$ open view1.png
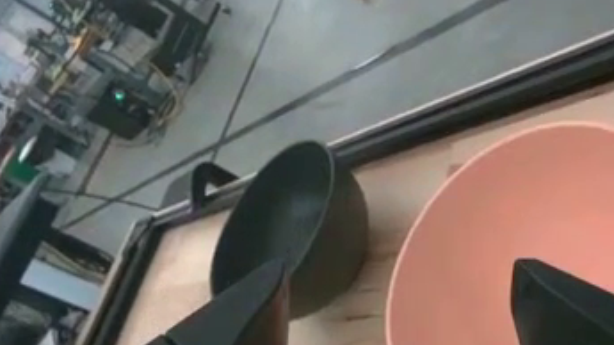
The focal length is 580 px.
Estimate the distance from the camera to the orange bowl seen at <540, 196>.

0.30 m.

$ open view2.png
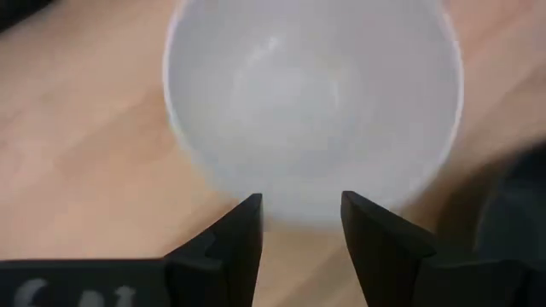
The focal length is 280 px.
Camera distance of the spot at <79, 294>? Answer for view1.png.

2.96 m.

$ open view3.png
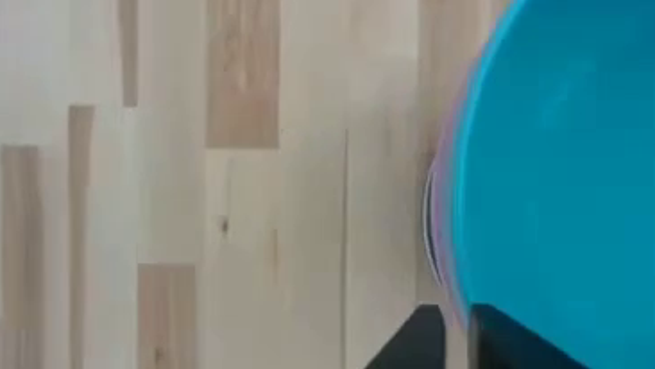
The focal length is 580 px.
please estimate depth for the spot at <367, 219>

0.37 m.

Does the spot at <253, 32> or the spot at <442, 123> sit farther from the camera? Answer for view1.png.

The spot at <253, 32>.

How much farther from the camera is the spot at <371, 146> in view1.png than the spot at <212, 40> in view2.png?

0.30 m.

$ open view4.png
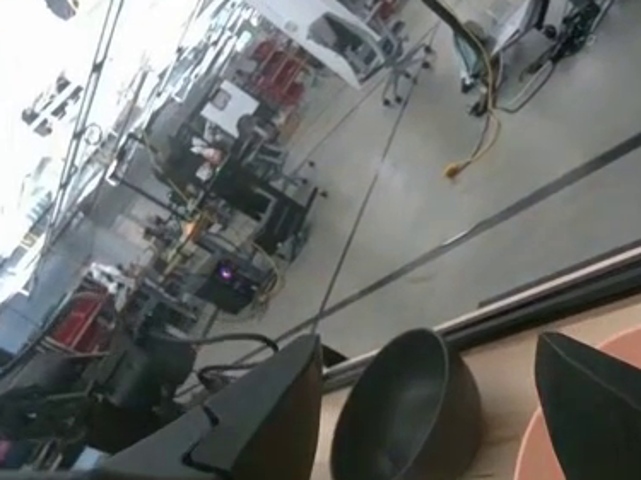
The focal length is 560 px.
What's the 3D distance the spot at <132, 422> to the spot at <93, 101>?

3.76 m.

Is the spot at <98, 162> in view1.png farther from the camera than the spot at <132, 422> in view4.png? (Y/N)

Y.

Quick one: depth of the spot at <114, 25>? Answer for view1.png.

3.89 m.

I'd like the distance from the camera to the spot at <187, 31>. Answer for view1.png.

4.02 m.

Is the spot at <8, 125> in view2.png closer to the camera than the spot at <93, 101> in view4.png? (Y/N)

Y.

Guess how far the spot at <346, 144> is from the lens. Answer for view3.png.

0.37 m.

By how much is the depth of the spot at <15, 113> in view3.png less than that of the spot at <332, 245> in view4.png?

3.52 m.

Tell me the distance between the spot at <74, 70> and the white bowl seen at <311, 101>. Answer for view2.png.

0.18 m.

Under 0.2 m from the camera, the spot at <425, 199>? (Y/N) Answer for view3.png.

N.

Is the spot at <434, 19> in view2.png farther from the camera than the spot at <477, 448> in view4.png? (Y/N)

N.

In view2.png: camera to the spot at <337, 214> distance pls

0.21 m.

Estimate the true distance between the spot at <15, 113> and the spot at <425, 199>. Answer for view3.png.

0.27 m.

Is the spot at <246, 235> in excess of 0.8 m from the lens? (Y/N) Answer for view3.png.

N.

